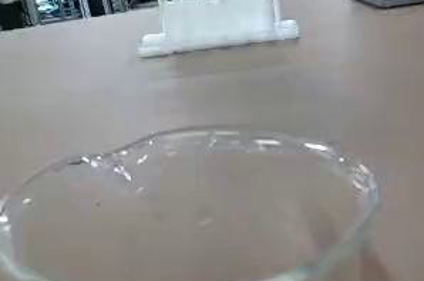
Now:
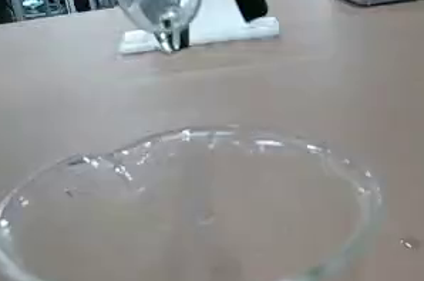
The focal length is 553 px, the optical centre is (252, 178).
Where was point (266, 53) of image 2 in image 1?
[287, 55]
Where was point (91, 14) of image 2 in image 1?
[107, 19]
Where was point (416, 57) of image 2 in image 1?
out of view
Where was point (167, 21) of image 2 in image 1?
moved
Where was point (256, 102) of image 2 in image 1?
[279, 105]
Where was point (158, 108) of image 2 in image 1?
[180, 111]
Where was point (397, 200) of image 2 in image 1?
out of view
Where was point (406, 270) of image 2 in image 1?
out of view
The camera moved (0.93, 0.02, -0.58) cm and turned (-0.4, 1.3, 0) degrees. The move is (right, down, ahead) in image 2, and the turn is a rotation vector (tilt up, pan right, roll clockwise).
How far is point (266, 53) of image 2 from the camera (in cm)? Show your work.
Same point in image 1: (287, 55)
Lens distortion: small
With the camera's turn undone = (287, 55) rotated by (0.4, -1.3, 0) degrees = (274, 51)
Shift in x = 274 − 266 = 8 px, too small to triangulate
Depth ≈ 67.3 cm
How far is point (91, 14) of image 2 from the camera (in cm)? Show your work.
Same point in image 1: (107, 19)
Lens distortion: small
With the camera's turn undone = (107, 19) rotated by (0.4, -1.3, 0) degrees = (93, 14)
Shift in x = 93 − 91 = 2 px, too small to triangulate
Depth ≈ 121.8 cm
